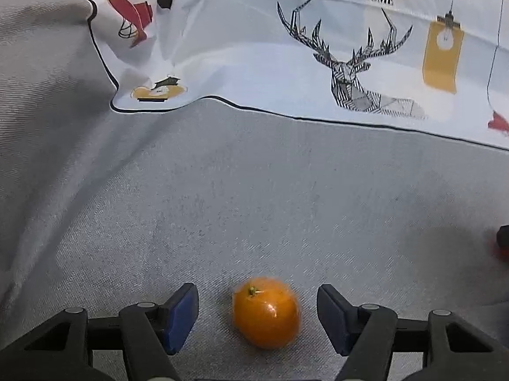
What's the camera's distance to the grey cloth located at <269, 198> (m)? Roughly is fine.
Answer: The depth is 0.25 m.
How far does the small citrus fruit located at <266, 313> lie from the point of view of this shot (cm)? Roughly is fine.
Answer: About 14 cm.
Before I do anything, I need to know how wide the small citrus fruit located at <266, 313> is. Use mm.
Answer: Probably around 32 mm.
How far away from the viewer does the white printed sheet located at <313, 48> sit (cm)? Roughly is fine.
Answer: Estimated at 40 cm.
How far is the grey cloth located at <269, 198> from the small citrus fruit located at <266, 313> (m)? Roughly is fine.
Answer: roughly 0.12 m
